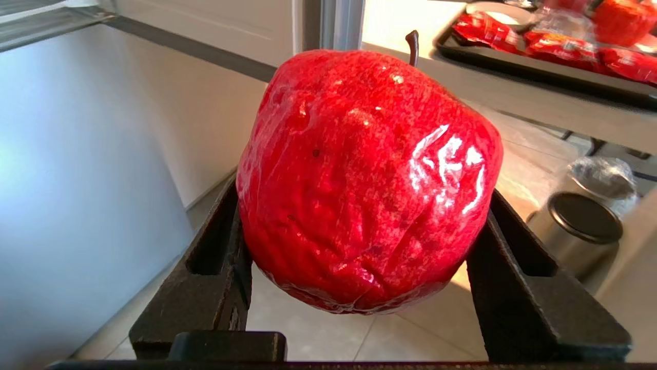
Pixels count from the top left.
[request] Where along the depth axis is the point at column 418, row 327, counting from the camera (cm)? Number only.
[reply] 102.8
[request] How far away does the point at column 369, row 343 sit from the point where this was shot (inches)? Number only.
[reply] 38.8
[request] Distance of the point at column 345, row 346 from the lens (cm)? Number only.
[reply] 97.2
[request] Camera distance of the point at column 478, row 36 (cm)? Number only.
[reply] 43.1
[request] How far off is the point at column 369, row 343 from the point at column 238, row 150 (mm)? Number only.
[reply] 803
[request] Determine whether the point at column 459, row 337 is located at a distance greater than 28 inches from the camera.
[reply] Yes
